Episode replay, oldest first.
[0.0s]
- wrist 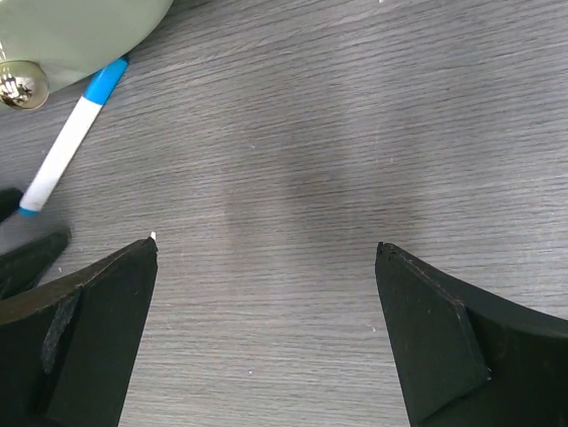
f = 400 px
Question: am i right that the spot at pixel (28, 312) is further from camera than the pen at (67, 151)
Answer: No.

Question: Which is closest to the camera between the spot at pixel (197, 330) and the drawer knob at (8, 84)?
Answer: The drawer knob at (8, 84).

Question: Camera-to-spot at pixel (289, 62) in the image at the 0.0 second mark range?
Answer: 19.3 cm.

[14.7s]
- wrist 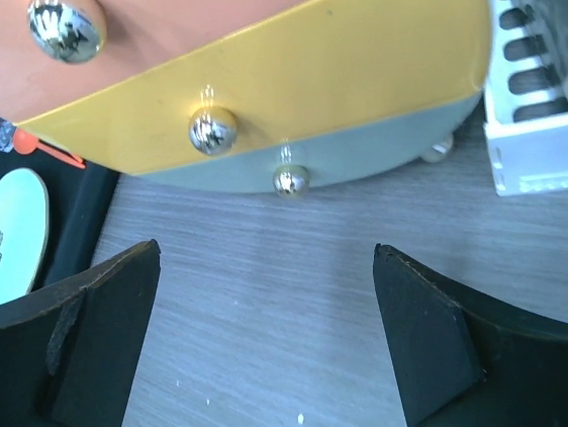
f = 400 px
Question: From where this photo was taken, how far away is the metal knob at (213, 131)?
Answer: 17.4 cm.

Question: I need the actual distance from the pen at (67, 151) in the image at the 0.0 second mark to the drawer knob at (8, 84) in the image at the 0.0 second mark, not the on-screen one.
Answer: 7.3 cm.

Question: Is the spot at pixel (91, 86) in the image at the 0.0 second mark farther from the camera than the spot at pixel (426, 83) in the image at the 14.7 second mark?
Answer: Yes.

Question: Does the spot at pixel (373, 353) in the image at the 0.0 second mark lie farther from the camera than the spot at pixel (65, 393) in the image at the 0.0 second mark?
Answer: Yes.

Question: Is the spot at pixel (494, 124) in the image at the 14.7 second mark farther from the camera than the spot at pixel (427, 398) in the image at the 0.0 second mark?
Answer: Yes.

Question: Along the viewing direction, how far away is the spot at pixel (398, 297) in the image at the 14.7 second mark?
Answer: 12.4 cm.

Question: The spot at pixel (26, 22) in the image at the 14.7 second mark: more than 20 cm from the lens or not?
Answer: No.

